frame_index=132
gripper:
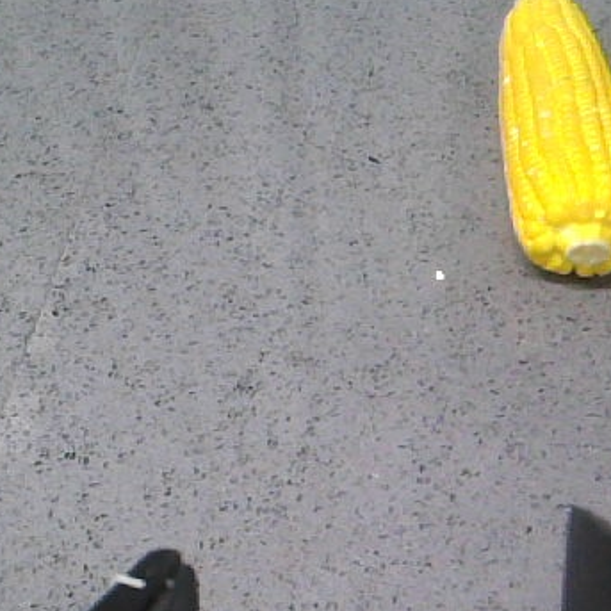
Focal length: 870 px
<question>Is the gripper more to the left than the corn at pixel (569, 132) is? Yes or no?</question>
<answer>Yes.</answer>
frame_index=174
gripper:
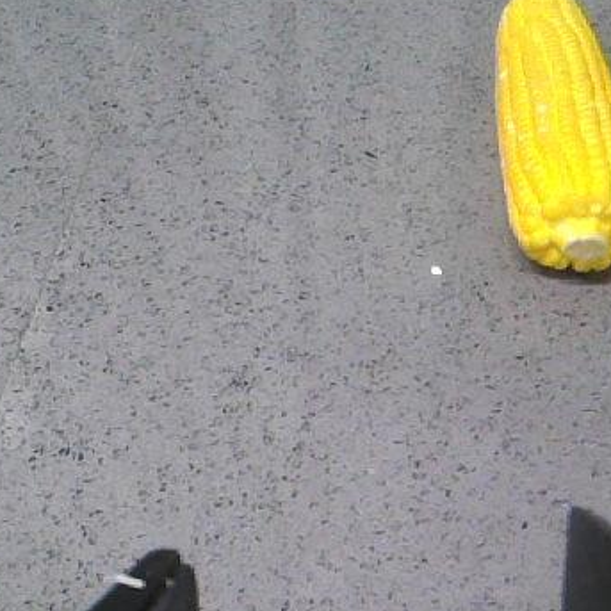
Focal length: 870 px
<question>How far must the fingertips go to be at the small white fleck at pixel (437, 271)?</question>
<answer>24.9 centimetres.</answer>
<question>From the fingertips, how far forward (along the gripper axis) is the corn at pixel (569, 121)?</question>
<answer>25.4 centimetres.</answer>
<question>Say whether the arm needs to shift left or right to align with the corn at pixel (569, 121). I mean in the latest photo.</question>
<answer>Right.</answer>
